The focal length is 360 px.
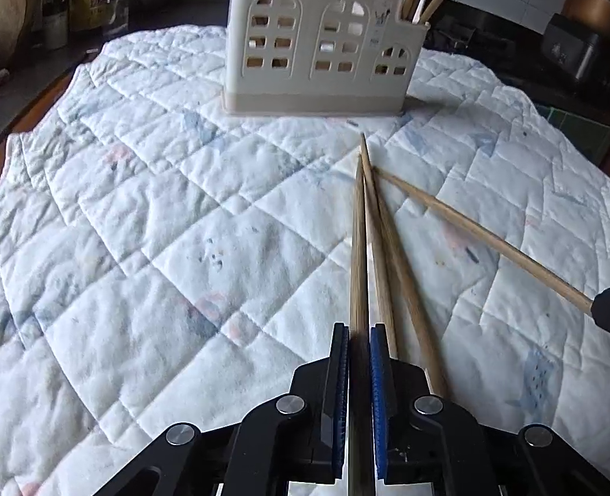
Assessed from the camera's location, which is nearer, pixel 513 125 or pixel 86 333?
pixel 86 333

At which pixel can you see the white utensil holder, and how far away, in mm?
(323, 44), 277 mm

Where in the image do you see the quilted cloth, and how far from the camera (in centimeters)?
(124, 246), 19.6 centimeters

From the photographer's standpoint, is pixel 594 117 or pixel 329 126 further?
pixel 594 117

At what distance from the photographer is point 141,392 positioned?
0.140 meters

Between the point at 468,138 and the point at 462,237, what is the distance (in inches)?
6.81

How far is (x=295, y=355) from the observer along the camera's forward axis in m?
0.163

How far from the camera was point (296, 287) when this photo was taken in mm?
189

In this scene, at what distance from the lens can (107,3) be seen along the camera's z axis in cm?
55.6

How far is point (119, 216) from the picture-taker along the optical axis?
211mm

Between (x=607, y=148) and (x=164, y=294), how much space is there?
1.353 metres

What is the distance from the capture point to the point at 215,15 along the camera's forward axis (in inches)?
28.51

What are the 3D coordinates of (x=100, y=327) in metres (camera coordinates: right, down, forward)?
(-0.106, 0.040, 0.158)

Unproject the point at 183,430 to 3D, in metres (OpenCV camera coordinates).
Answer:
(-0.030, 0.042, 0.073)

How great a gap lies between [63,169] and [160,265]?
0.148 metres

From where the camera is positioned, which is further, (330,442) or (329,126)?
(329,126)

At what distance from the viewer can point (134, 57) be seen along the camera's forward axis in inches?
16.78

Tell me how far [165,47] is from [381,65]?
14.00 inches

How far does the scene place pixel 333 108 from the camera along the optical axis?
1.074 feet
